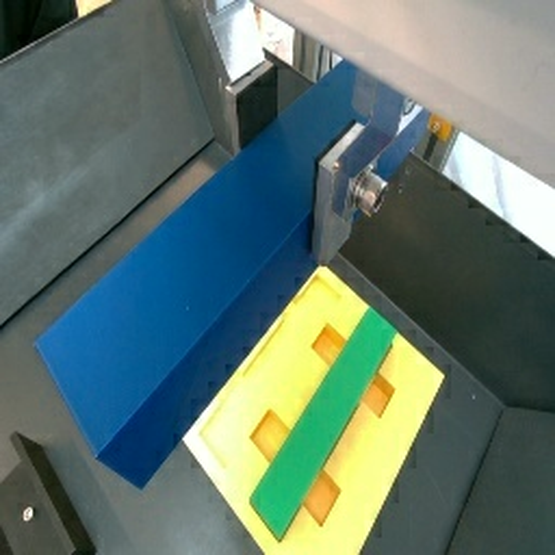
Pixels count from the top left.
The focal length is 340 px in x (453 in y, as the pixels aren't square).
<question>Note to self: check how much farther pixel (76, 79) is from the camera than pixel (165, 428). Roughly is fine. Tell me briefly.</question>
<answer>About 368 millimetres.</answer>
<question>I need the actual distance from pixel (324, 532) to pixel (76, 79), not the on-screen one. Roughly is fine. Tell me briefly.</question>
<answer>~545 millimetres</answer>
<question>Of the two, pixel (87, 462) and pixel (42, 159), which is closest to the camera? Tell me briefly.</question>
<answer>It looks like pixel (87, 462) is nearer.</answer>
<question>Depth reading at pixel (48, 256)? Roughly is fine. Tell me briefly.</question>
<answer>It's about 474 millimetres away.</answer>
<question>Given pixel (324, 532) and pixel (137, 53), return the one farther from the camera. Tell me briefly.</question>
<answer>Pixel (137, 53) is the more distant one.</answer>
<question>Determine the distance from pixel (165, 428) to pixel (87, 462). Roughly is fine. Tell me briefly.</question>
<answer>Straight line: 340 millimetres.</answer>
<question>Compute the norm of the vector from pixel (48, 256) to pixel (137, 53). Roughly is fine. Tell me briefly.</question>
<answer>The distance is about 269 millimetres.</answer>
